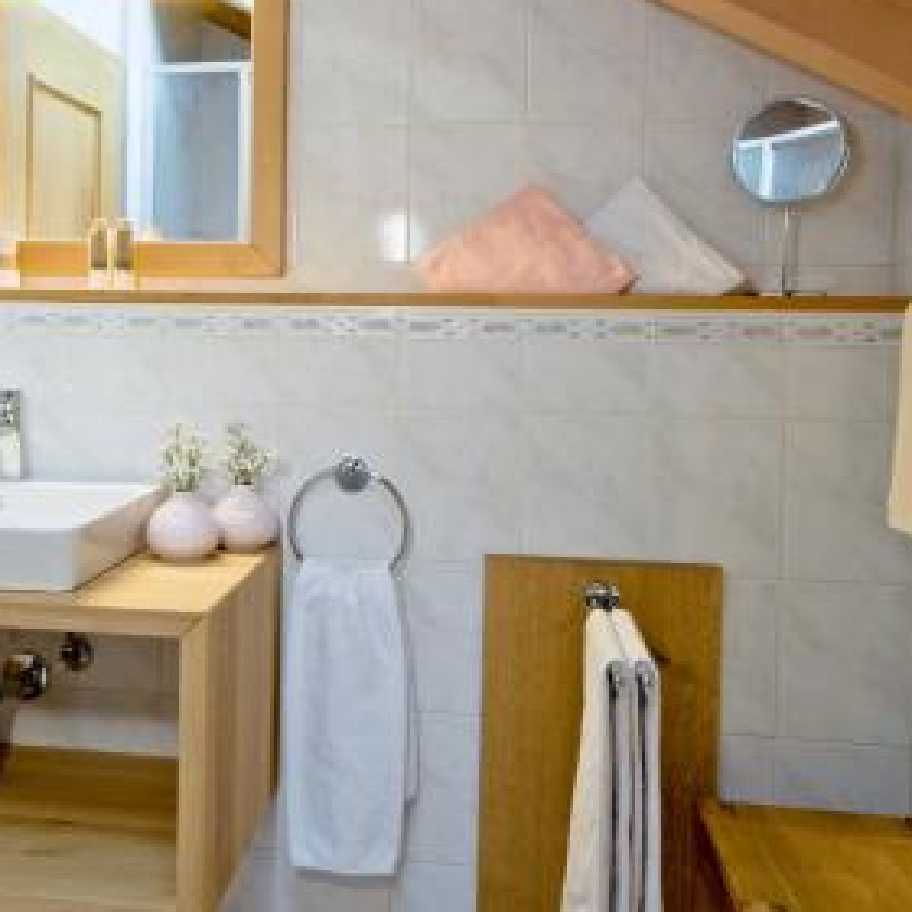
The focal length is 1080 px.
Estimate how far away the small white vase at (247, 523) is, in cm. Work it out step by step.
Edge pixels: (213, 519), (279, 519)
Physical size: about 11.4 cm
Size in pixels = 279 - 213 = 66 px
Depth = focal length * physical size / size in pixels = 1080 * 11.4 / 66 = 186.5 cm
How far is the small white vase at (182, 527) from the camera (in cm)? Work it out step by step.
Edge pixels: (144, 529), (219, 529)
Physical size: about 12.5 cm
Size in pixels = 219 - 144 = 75 px
Depth = focal length * physical size / size in pixels = 1080 * 12.5 / 75 = 180.0 cm
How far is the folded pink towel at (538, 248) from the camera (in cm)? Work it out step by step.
Edge pixels: (419, 274), (632, 274)
Physical size: about 38.6 cm
Size in pixels = 632 - 419 = 213 px
Depth = focal length * physical size / size in pixels = 1080 * 38.6 / 213 = 195.7 cm
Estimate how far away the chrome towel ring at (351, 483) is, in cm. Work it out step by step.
Edge pixels: (284, 518), (412, 519)
Physical size: about 23.1 cm
Size in pixels = sqrt((412 - 284)^2 + (519 - 518)^2) = 128 px
Depth = focal length * physical size / size in pixels = 1080 * 23.1 / 128 = 194.9 cm
